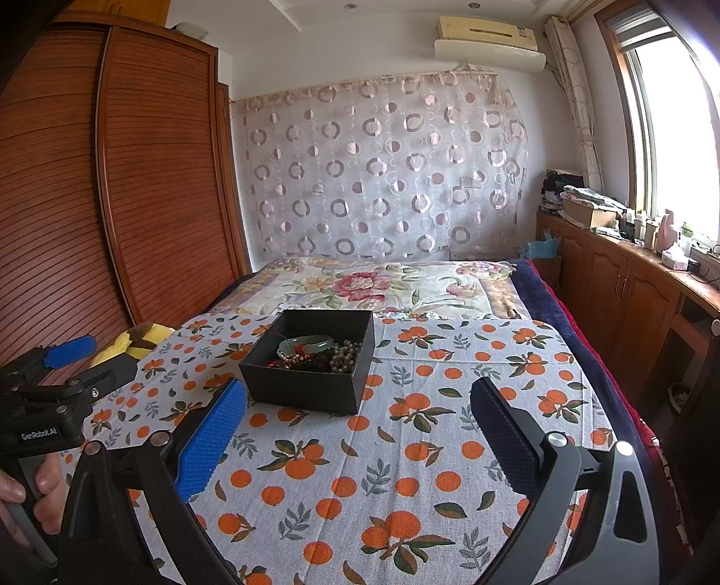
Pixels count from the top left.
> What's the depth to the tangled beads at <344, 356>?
33.9 centimeters
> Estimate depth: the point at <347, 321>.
36.3 centimeters
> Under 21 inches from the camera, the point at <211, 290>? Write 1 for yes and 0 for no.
0
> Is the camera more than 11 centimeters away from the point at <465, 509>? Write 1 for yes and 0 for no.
1
